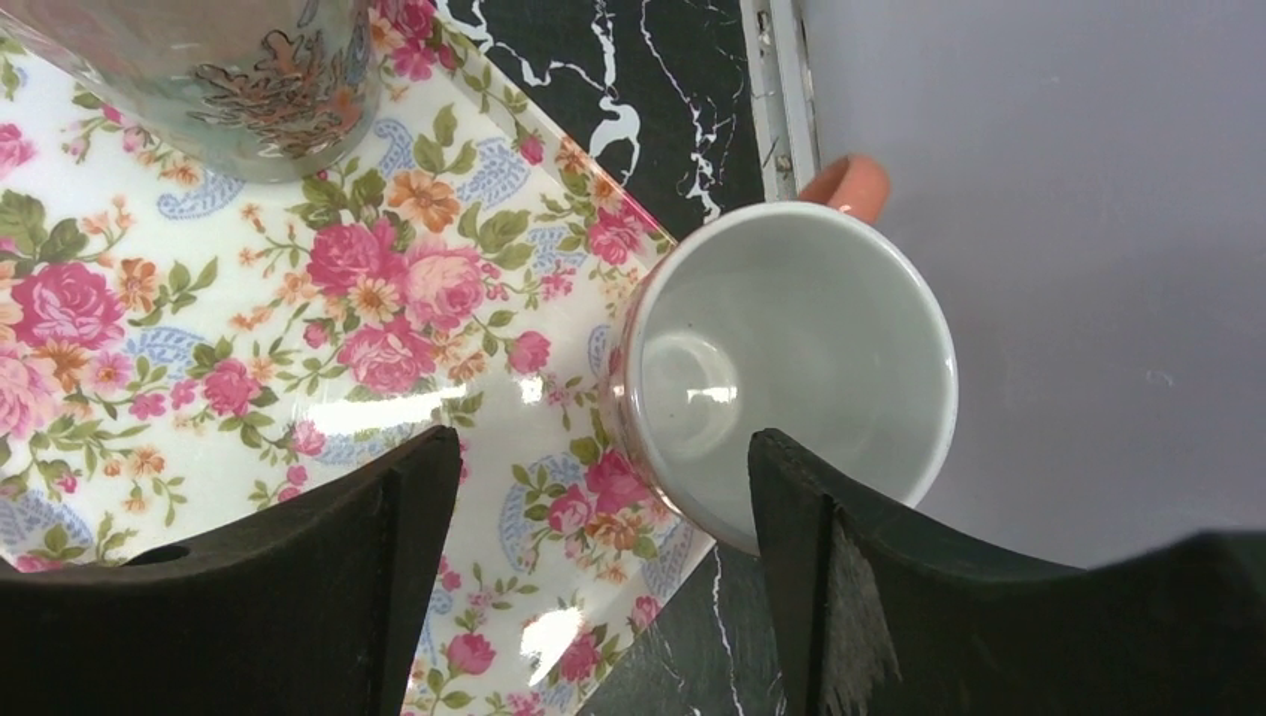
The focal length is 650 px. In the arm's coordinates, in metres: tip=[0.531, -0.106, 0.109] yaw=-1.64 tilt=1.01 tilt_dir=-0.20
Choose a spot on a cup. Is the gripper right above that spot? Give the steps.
Cup: pixel (780, 334)
Where the gripper would land: (562, 442)
Error right in the image: about 0.060 m
Error up in the image: about 0.031 m
Image right, in the arm's axes = (cos(yaw), sin(yaw)) = (cos(-1.64), sin(-1.64)) = (-0.069, -0.998)
Image up, in the arm's axes = (-sin(yaw), cos(yaw)) = (0.998, -0.069)
Move = error right * image right + error up * image up = 0.060 * (-0.069, -0.998) + 0.031 * (0.998, -0.069) = (0.027, -0.062) m
New position = tip + move = (0.531, -0.106) + (0.027, -0.062) = (0.558, -0.168) m
Length of the move = sqrt(0.027^2 + (-0.062)^2) = 0.068 m
Lined up (within 0.02 m)? 0.068 >= 0.02, so no
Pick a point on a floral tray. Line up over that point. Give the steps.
Floral tray: pixel (253, 327)
Where the gripper would land: (562, 442)
Error right in the image: about -0.104 m
Error up in the image: about 0.039 m
Image right, in the arm's axes = (cos(yaw), sin(yaw)) = (cos(-1.64), sin(-1.64)) = (-0.069, -0.998)
Image up, in the arm's axes = (-sin(yaw), cos(yaw)) = (0.998, -0.069)
Move = error right * image right + error up * image up = -0.104 * (-0.069, -0.998) + 0.039 * (0.998, -0.069) = (0.046, 0.101) m
New position = tip + move = (0.531, -0.106) + (0.046, 0.101) = (0.577, -0.005) m
Length of the move = sqrt(0.046^2 + 0.101^2) = 0.111 m
Already lined up (within 0.02 m)? 0.111 >= 0.02, so no
